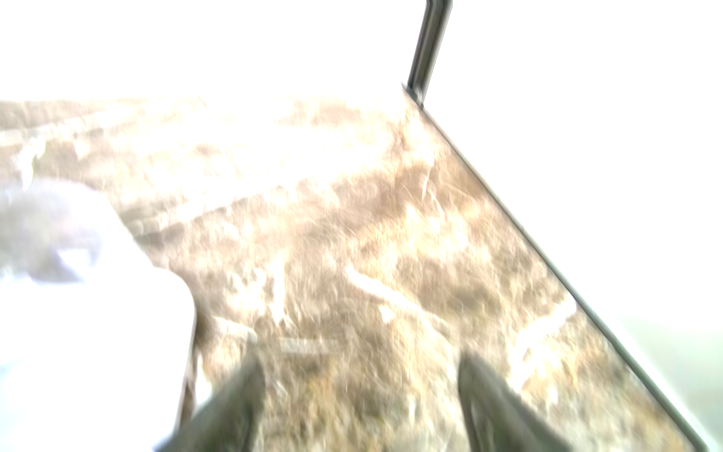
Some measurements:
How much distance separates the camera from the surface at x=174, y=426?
about 13.3 cm

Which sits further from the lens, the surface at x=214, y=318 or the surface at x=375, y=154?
the surface at x=375, y=154

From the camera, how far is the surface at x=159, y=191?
about 23.0 cm

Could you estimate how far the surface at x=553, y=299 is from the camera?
about 21.3 cm

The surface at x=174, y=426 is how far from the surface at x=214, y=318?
about 5.6 cm

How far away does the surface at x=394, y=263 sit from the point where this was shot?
about 21.5 cm

